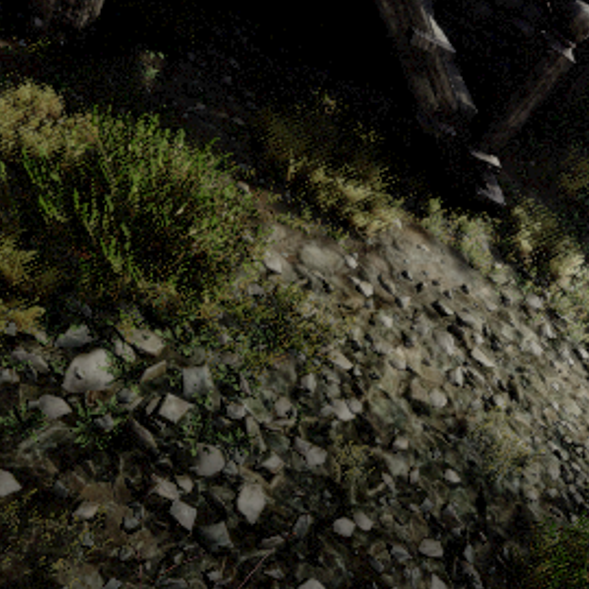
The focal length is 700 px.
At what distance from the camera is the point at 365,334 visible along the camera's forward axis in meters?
4.64

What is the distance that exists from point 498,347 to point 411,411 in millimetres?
1252

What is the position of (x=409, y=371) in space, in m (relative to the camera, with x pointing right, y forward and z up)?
(0.78, 4.59, -0.54)

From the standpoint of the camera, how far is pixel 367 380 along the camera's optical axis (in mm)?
4346

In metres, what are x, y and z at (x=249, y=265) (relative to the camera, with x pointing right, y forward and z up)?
(-0.25, 4.24, 0.15)

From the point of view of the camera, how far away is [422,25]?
208 inches

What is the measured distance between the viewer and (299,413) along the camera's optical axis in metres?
3.86

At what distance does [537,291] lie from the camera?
612 centimetres

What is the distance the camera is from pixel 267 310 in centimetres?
419

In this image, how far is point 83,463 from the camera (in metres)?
3.13

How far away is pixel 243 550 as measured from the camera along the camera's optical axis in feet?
10.4

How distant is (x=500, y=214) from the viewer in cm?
675

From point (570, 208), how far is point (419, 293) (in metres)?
3.21

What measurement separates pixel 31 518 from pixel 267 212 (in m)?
2.64

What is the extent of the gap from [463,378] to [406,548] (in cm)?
157

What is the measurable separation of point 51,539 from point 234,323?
167cm

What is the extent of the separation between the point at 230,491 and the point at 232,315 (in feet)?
3.86

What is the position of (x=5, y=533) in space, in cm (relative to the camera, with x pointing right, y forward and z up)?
(-111, 275, -94)
